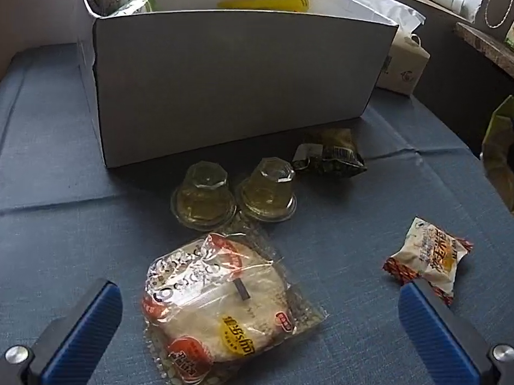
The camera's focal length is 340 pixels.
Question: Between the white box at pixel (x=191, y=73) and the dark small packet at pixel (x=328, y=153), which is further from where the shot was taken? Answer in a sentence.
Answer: Measured from the camera, the farther of the dark small packet at pixel (x=328, y=153) and the white box at pixel (x=191, y=73) is the dark small packet.

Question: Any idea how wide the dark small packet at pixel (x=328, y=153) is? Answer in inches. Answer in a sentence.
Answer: Width-wise, the dark small packet at pixel (x=328, y=153) comes in at 2.1in.

